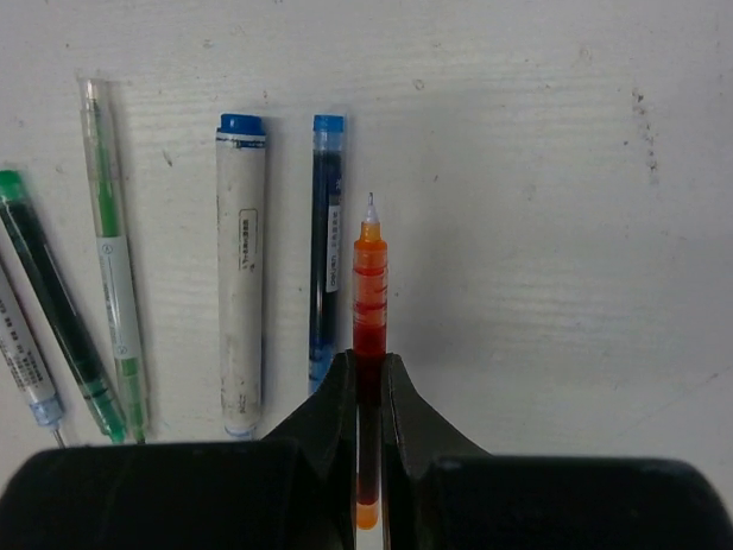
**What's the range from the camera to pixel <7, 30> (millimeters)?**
It's 159 millimeters away.

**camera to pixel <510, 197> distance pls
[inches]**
Roughly 6.0 inches.

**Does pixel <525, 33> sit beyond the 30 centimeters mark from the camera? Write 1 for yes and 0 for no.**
0

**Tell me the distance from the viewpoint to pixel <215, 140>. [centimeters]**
Its depth is about 15.9 centimeters.

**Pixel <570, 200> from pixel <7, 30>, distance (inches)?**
That's roughly 7.7 inches.

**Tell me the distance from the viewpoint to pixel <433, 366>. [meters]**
0.172 meters.

